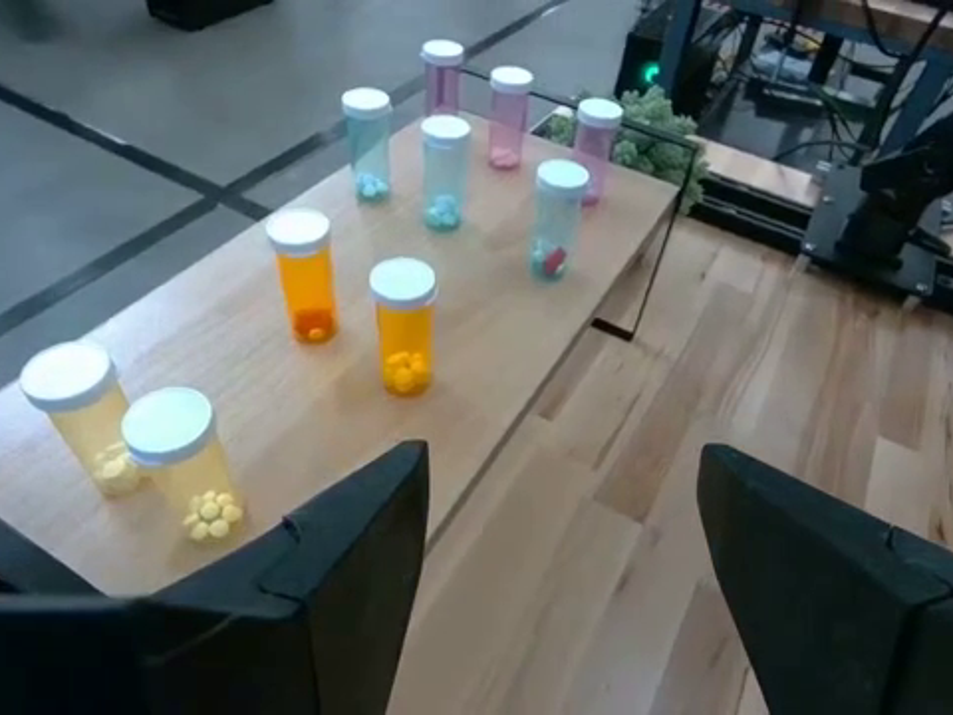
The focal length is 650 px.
Because of the white cap seen at x=66, y=374, which side of the frame is the safe lane, right or left?

Right

Would the white cap seen at x=66, y=374 need a longer hook than the pink bottle seen at x=511, y=78 to pull it in to the camera?

No

Suppose a laser rangefinder on the camera measures both. Which reflection returns sooner, the yellow medicine bottle seen at x=402, y=279 or the pink bottle seen at x=511, y=78?

The yellow medicine bottle

If the picture were rotated 90 degrees to the left, would the white cap seen at x=66, y=374 sit below or above the pink bottle seen at x=511, y=78?

Below

